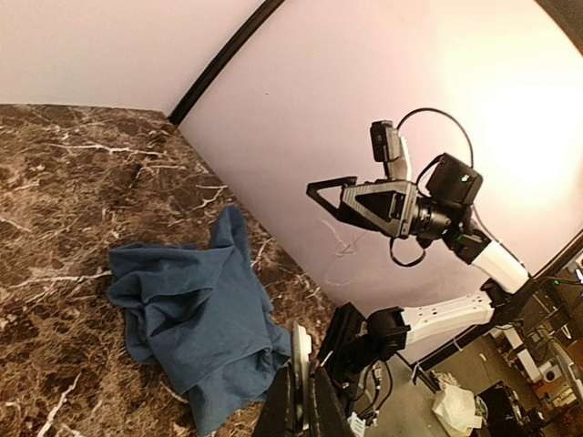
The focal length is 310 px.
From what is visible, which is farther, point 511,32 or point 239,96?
point 239,96

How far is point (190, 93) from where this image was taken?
2.661 feet

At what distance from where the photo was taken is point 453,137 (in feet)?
2.07

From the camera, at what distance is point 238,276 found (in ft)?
1.31

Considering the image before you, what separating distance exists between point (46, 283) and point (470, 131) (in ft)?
2.68

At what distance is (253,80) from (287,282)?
1.694 feet

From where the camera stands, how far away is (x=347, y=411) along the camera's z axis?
0.49 metres

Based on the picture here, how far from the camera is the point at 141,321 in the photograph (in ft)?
1.05

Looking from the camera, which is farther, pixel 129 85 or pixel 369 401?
pixel 129 85

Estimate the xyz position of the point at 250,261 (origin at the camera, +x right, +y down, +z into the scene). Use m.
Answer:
(-0.052, 0.063, 0.432)

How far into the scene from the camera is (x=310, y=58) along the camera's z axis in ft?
2.31

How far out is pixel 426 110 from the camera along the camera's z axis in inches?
25.17

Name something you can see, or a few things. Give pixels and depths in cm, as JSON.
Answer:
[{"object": "brooch", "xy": [301, 350], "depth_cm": 9.7}]

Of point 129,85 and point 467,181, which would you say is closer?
point 467,181

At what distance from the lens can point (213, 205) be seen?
2.190 feet

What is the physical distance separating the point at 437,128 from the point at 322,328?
1.692ft

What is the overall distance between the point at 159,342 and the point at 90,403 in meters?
0.10

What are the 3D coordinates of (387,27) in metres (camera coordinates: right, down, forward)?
(0.238, -0.448, 0.623)
